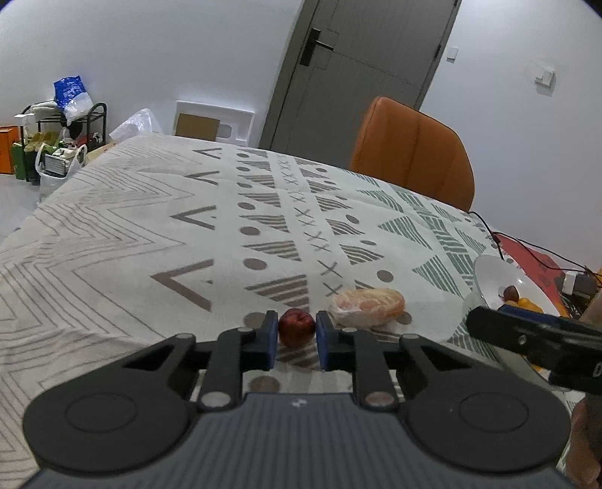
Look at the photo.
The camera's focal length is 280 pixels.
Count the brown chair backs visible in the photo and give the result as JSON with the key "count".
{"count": 1}
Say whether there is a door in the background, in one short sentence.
Yes, there is a grey door in the background.
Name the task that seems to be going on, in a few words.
Picking up a small round fruit
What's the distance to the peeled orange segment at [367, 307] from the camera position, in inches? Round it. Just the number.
8
